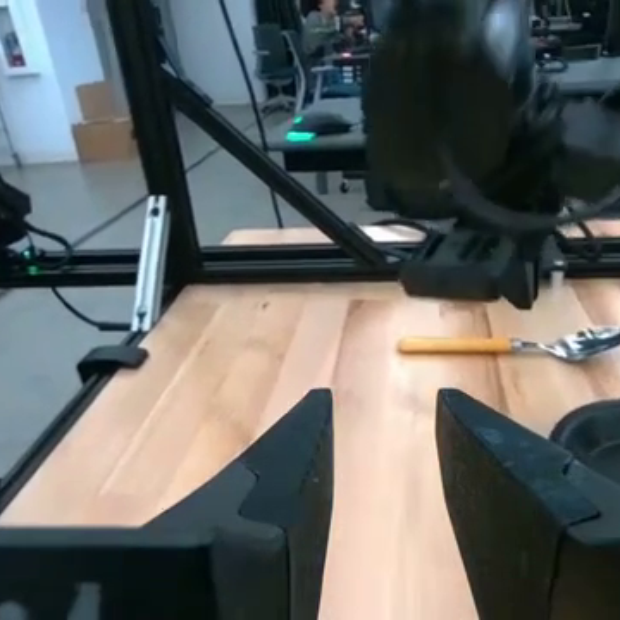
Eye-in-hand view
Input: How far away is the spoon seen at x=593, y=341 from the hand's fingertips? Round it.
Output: ~40 centimetres
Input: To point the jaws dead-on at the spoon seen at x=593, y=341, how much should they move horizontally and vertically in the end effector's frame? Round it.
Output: right by 20 centimetres and down by 13 centimetres
